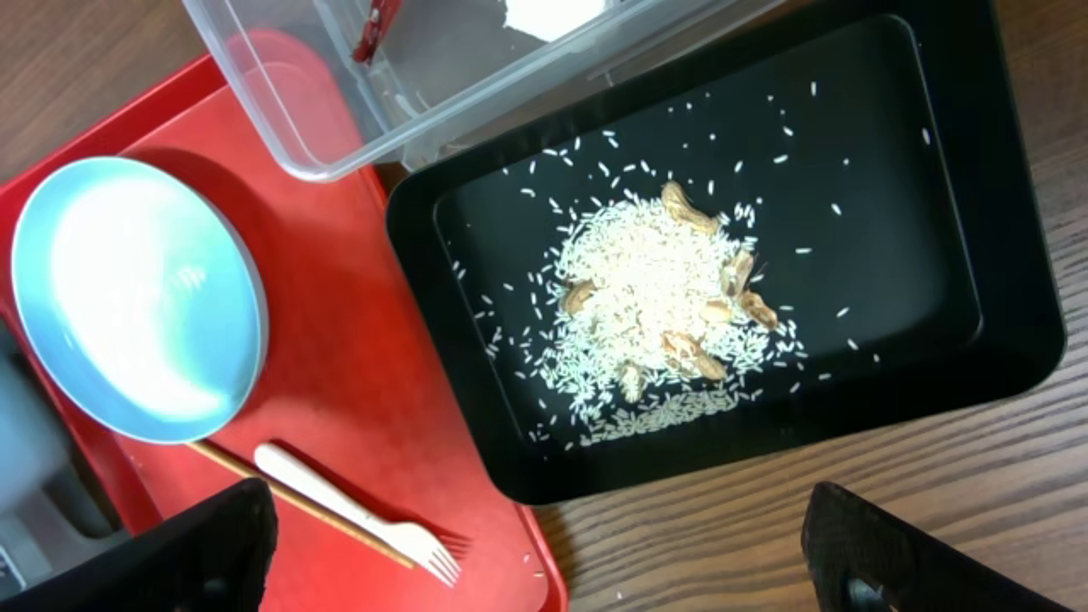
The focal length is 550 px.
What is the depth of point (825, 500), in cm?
8.9
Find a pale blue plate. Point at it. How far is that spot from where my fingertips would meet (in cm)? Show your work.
Where the fingertips would meet: at (537, 507), depth ~ 9.5 cm
Pale blue plate: at (133, 271), depth ~ 35.6 cm
Ahead = object depth - fingertip depth = 35.6 - 9.5 = 26.1 cm
Right of the fingertips ~ -26.4 cm
Down from the fingertips ~ -5.7 cm
Straight-line distance = sqrt(ahead**2 + right**2 + down**2) = sqrt(26.1**2 + (-26.4)**2 + (-5.7)**2) = 37.6 cm
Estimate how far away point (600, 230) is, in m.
0.290
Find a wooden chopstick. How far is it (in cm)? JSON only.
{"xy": [201, 447], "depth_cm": 37.5}
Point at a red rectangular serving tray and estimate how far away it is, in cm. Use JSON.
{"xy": [349, 402], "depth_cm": 34.9}
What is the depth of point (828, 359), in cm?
28.4
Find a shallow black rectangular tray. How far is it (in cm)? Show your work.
Pixel: (927, 257)
Opposite edges: (424, 314), (1028, 172)
Size in the image = sqrt((1028 - 424)**2 + (314 - 172)**2) = 620 px
True size ~ 27.3 cm
Depth = focal length * true size / size in the image = 550 * 27.3 / 620 = 24.2 cm
